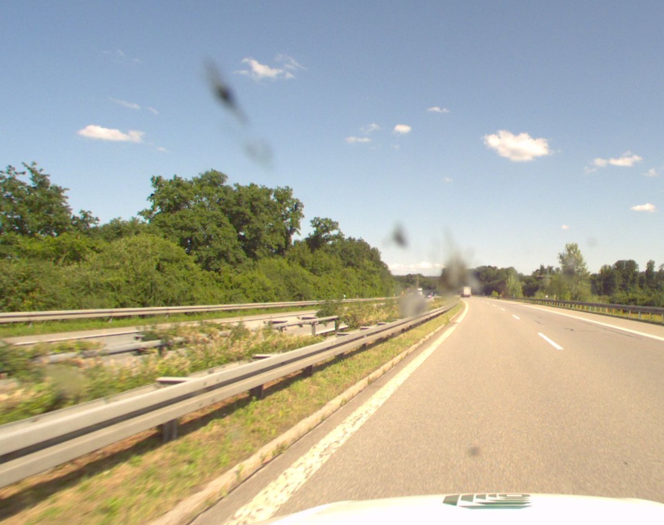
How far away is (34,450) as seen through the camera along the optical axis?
369 centimetres

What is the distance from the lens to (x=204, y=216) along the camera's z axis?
79227 millimetres

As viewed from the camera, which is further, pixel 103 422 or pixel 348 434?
pixel 348 434

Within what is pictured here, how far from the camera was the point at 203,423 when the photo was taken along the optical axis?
6073 millimetres

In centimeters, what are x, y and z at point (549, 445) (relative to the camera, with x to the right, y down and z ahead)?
(211, 177, 480)

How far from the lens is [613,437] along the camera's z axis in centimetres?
486

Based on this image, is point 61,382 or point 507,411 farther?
point 507,411

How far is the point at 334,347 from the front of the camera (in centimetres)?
944

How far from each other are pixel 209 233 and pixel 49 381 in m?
73.8

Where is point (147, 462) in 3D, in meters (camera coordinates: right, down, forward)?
(-1.39, 1.60, 4.79)

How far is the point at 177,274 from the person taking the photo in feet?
115

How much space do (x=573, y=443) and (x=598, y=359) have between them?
688 centimetres

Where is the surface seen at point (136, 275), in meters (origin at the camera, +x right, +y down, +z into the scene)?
(-9.52, 0.77, 31.78)

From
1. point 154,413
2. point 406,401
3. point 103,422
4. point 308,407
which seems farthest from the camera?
point 406,401

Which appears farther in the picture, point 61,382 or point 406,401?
point 406,401

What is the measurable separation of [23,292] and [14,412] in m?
24.2

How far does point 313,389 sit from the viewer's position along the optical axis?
794 centimetres

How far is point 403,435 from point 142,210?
82891 millimetres

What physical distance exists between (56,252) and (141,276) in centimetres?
624

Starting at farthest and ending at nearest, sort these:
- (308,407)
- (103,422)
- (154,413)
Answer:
1. (308,407)
2. (154,413)
3. (103,422)

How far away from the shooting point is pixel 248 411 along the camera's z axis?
20.9 feet

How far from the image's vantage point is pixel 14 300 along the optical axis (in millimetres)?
25211

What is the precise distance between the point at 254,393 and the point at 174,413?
264 cm
